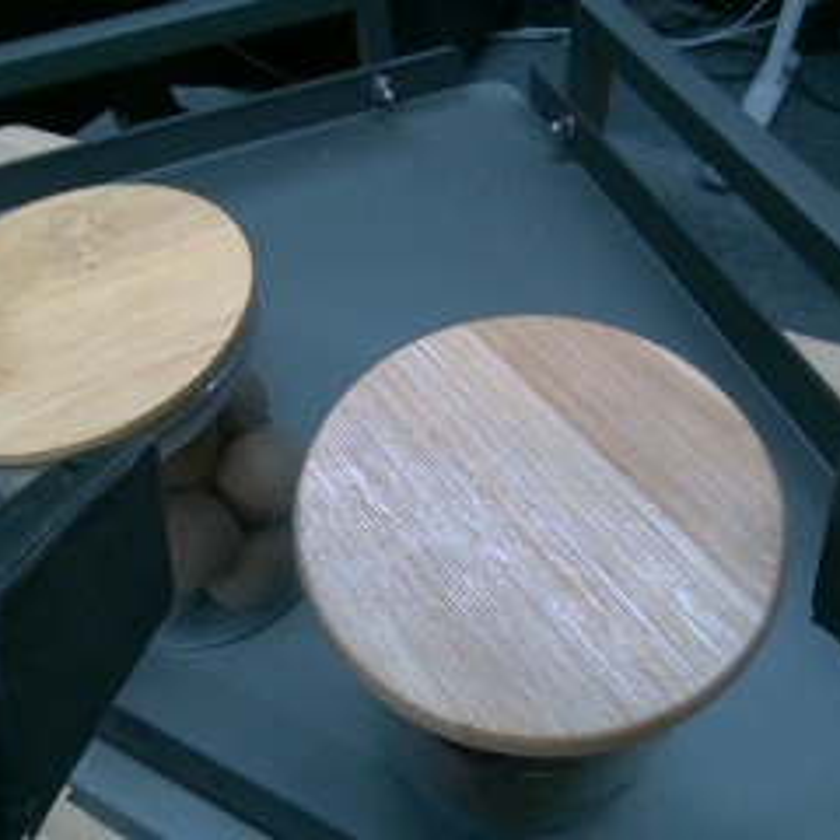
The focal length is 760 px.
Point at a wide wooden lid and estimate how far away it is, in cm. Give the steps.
Position in the image: (544, 526)
Opposite edges: (322, 621), (761, 445)
Size in pixels = √((761 − 322)² + (621 − 445)²) = 473 px
Actual size ≈ 6.4 cm
Depth = focal length × actual size / size in pixels = 760 × 6.4 / 473 = 10.3 cm
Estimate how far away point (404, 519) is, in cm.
10.2
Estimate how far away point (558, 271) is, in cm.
24.8
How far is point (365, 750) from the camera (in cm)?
16.4
